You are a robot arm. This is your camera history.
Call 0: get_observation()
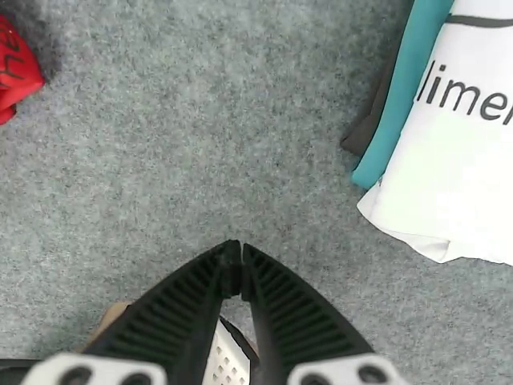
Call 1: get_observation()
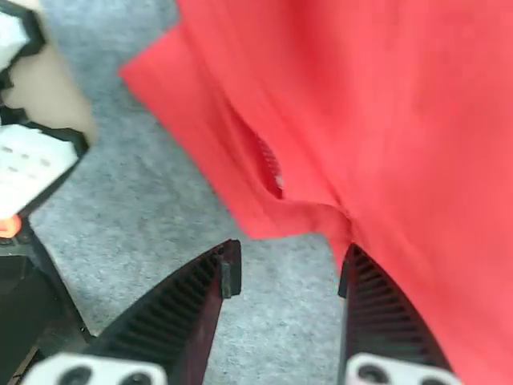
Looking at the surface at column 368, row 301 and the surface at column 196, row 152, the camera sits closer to the surface at column 368, row 301.
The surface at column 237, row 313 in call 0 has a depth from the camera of ten inches.
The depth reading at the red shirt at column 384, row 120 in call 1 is six inches.
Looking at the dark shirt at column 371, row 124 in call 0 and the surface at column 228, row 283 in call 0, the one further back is the dark shirt at column 371, row 124 in call 0.
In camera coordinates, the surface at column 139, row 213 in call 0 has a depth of nine inches.
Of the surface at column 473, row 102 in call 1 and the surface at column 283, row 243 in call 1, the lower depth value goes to the surface at column 473, row 102 in call 1.
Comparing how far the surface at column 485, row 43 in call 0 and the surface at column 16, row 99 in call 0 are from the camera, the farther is the surface at column 16, row 99 in call 0.
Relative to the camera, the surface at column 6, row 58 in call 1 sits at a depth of six inches.
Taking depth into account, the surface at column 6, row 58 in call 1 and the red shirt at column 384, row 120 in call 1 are six inches apart.
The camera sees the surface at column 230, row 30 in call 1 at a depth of six inches.
